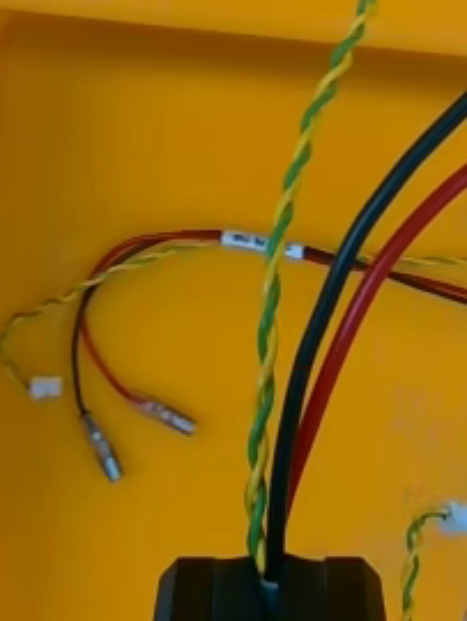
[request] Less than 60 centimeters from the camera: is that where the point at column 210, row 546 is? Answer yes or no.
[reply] yes
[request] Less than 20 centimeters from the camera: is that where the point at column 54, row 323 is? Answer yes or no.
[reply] no
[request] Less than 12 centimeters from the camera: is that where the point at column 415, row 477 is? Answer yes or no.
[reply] no
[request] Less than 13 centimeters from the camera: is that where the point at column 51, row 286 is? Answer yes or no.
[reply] no
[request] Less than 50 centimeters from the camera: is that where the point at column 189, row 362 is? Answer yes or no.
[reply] yes
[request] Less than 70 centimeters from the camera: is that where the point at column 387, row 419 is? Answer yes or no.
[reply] yes
